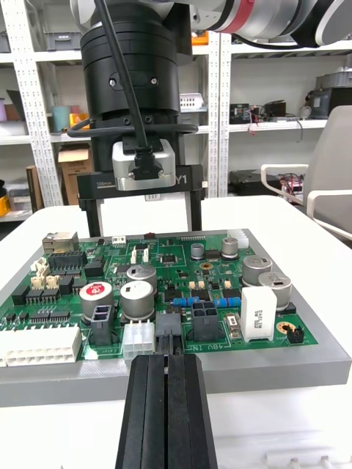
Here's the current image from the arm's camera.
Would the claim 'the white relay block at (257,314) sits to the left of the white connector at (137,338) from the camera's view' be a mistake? yes
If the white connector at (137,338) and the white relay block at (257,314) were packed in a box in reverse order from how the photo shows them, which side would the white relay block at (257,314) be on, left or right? left
